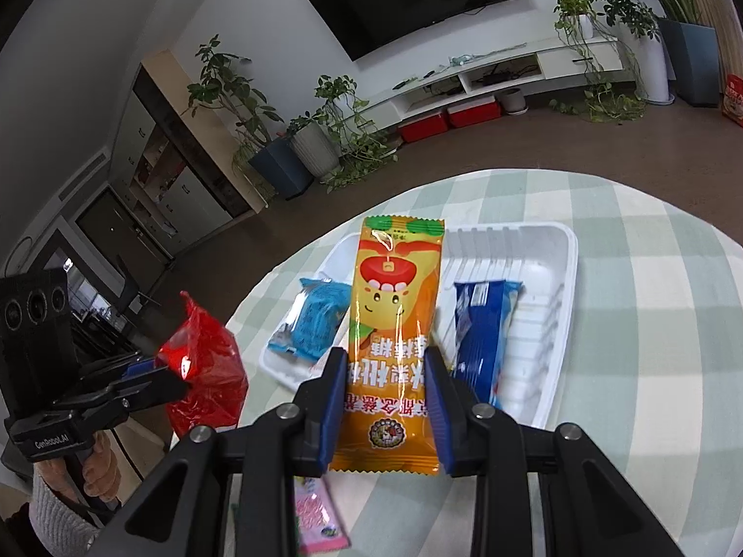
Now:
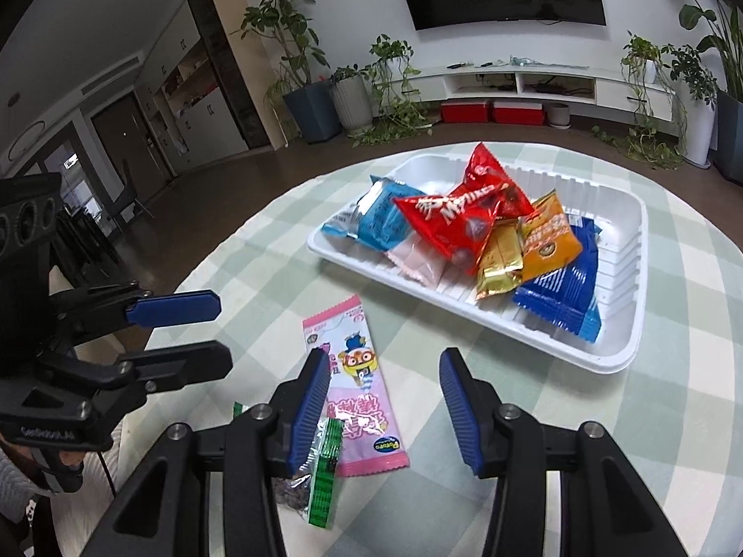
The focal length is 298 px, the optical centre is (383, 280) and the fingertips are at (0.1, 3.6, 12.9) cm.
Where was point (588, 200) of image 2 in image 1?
[512, 246]
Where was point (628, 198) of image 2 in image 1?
[555, 232]
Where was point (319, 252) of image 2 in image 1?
[268, 372]
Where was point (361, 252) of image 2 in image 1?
[304, 362]
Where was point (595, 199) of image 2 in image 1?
[519, 243]
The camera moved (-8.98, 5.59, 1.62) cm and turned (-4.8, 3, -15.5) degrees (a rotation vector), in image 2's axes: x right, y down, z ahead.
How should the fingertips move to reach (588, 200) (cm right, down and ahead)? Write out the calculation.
Same point in image 1: (512, 246)
Lens distortion: too large to triangulate
Depth by eye ≈ 22.7 cm
Right of the camera ≈ 19.5 cm
Down from the camera ≈ -7.6 cm
Offset = (right, down, depth) - fingertips = (19.5, -7.6, 22.7) - (0.1, 3.6, 12.9) = (19.4, -11.2, 9.8) cm
Between the fingers? no
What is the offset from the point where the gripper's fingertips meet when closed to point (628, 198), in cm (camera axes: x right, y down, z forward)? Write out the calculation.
Same point in image 1: (555, 232)
Lens distortion: too large to triangulate
Depth by eye ≈ 19.5 cm
Right of the camera ≈ 22.3 cm
Down from the camera ≈ -7.4 cm
Offset = (right, down, depth) - fingertips = (22.3, -7.4, 19.5) - (0.1, 3.6, 12.9) = (22.2, -11.0, 6.6) cm
Between the fingers? no
